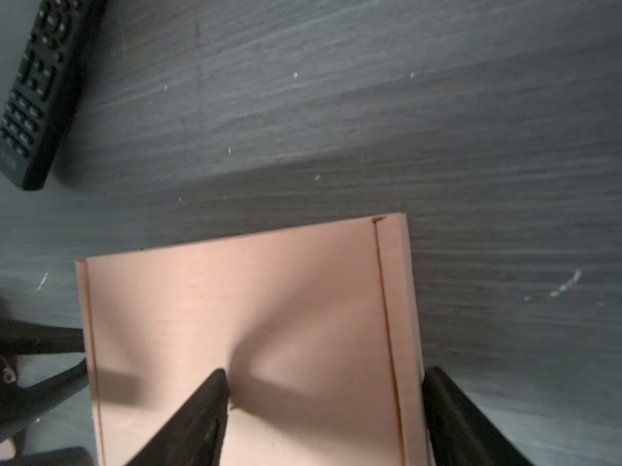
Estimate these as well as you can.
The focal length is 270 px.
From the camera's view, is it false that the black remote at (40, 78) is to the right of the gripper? yes
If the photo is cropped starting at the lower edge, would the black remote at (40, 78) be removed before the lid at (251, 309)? no
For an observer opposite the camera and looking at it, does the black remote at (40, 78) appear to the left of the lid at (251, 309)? no
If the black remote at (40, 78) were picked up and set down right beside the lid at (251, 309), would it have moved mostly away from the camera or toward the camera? toward the camera
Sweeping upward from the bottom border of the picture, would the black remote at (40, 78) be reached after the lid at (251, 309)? yes
